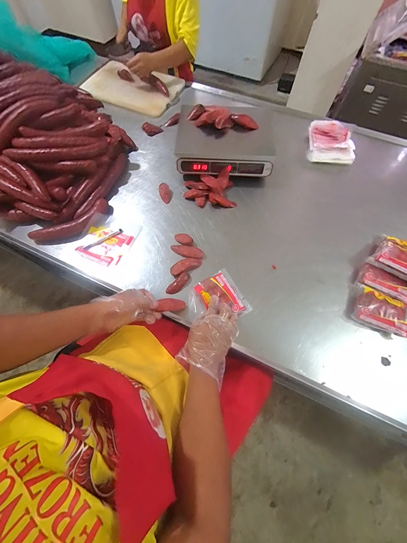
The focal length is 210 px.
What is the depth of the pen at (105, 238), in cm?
69.5
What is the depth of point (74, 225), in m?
0.677
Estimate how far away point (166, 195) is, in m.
0.758
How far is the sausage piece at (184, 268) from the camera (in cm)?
65.7
